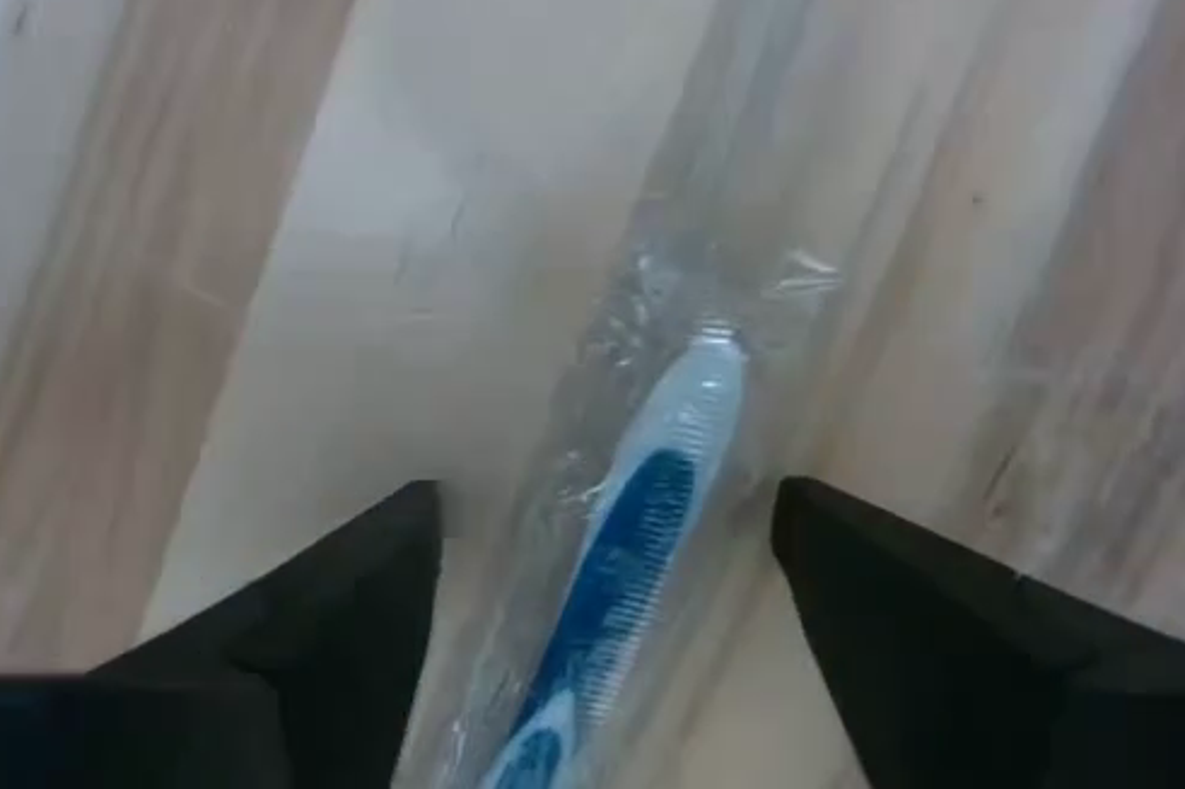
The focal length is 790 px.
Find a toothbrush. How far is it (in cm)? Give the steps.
Location: (674, 447)
Endpoints: (582, 549), (661, 584)
Span in the image = sqrt((661 - 582)**2 + (584 - 549)**2) = 86 px
Physical span ~ 1.1 cm
Distance = focal length * physical span / span in the image = 790 * 1.1 / 86 = 10.1 cm
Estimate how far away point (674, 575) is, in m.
0.100
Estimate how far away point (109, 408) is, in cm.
9.9
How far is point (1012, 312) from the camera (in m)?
0.093
